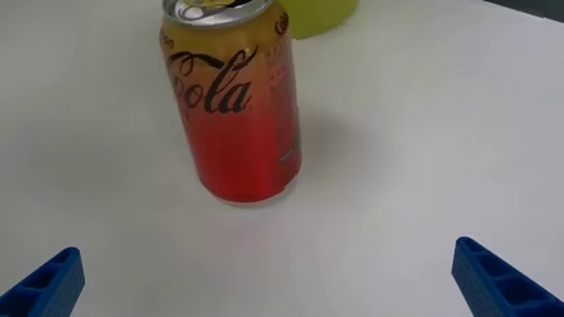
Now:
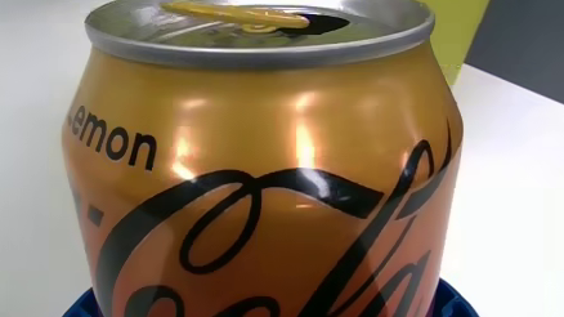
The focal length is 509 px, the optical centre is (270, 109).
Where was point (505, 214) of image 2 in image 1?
[392, 53]
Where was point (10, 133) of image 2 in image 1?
[86, 45]
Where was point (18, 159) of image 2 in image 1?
[94, 57]
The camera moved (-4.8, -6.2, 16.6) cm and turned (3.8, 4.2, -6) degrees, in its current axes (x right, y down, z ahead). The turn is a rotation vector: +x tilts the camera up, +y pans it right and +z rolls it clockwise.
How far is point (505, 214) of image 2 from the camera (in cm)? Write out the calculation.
In image 1: (392, 53)
Lens distortion: small
With the camera's turn undone = (392, 53) rotated by (-3.8, -4.2, 6) degrees = (356, 98)
Parallax in x = 356 - 505 = -149 px
Pixels from centre = 356 - 270 = 86 px
Depth = (focal length * move right - pixels from centre * move ahead) / parallax = (509 * (-4.8) - 86 * 16.6) / (-149) = (-2443.2 - 1427.6) / (-149) = -3870.8 / (-149) = 26.0 cm
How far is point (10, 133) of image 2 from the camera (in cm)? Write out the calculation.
In image 1: (86, 45)
Lens distortion: small
With the camera's turn undone = (86, 45) rotated by (-3.8, -4.2, 6) degrees = (50, 56)
Parallax in y = 56 - 133 = -77 px
Pixels from centre = 56 - 109 = -53 px
Depth = (focal length * move down - pixels from centre * move ahead) / parallax = (509 * (-6.2) - (-53) * 16.6) / (-77) = (-3155.8 - (-879.8)) / (-77) = -2276 / (-77) = 29.6 cm
